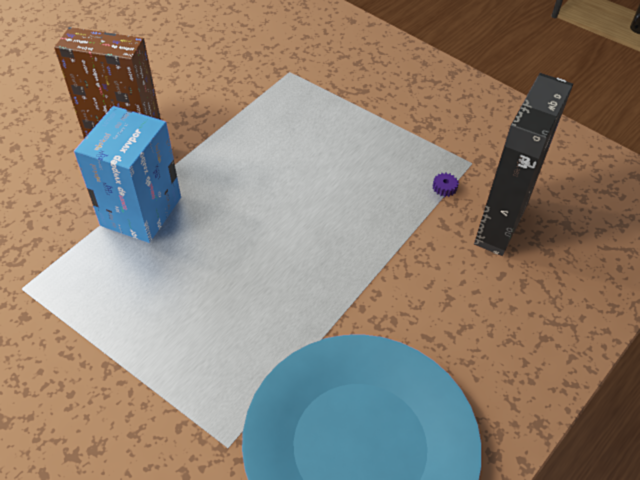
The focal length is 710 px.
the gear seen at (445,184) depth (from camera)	84.4 cm
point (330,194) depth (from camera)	84.6 cm
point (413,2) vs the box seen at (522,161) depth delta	175.2 cm
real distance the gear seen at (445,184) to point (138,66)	37.5 cm
